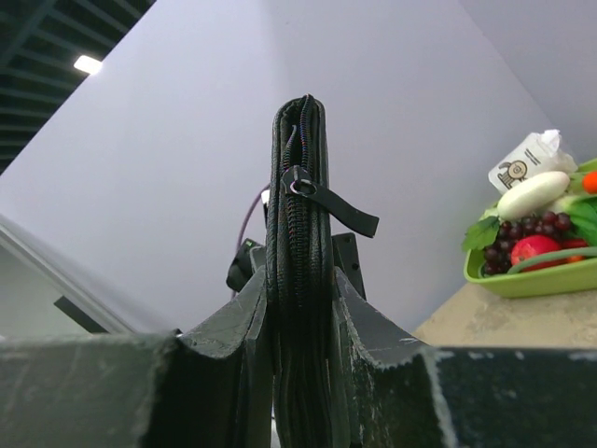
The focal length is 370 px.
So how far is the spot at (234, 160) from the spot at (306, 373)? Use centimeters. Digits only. 73.9
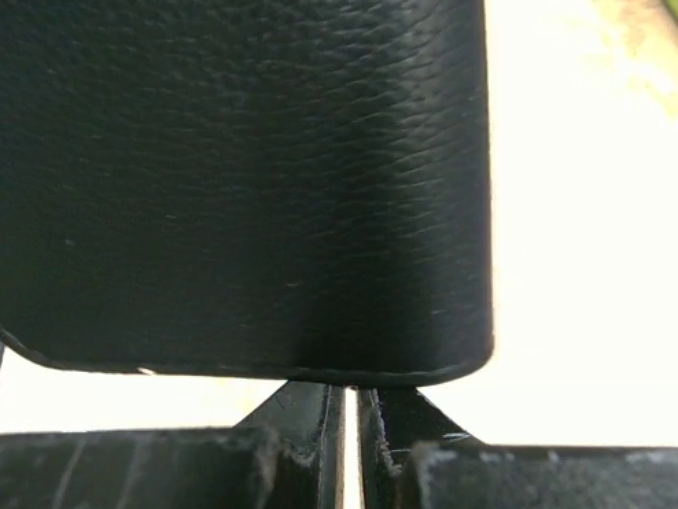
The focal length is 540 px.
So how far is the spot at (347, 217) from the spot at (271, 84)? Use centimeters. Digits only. 2.5
